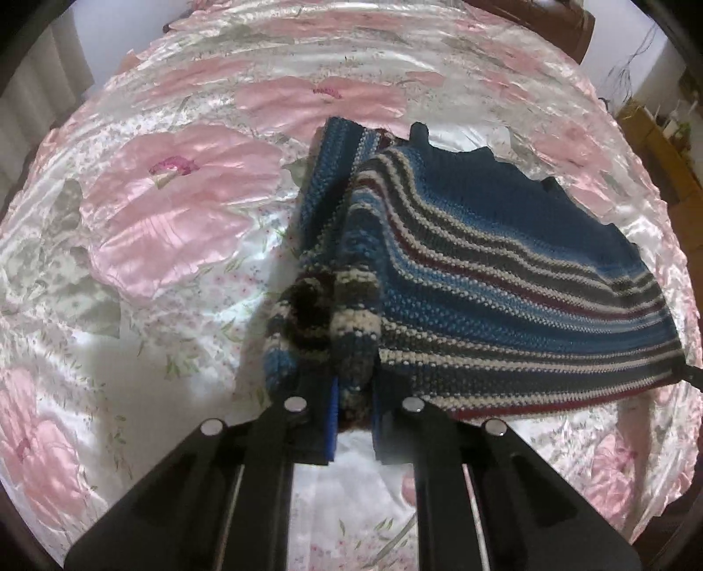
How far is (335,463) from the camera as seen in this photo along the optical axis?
138mm

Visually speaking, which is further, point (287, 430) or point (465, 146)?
point (465, 146)

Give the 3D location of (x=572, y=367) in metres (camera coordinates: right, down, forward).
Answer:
(0.212, 0.076, 0.188)

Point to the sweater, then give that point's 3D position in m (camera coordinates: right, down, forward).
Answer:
(505, 281), at (0.129, -0.007, 0.202)

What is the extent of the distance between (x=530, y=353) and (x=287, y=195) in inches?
9.35

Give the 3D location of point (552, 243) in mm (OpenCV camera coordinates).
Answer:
(225, -52, 241)

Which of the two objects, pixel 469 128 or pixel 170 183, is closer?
pixel 170 183

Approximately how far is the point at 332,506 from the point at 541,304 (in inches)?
9.18

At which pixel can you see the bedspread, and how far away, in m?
(176, 211), 0.176 m

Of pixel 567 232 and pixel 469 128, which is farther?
pixel 469 128

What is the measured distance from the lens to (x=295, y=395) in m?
0.080

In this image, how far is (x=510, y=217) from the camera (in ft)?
0.780

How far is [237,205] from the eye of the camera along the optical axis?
189 millimetres

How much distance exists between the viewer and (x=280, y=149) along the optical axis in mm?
221

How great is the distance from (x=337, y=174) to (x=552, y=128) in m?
0.533

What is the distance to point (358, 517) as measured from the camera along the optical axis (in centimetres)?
12.5

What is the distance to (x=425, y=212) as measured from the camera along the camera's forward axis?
21.1 cm

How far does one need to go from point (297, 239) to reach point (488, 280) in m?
0.152

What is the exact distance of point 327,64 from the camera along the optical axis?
0.298m
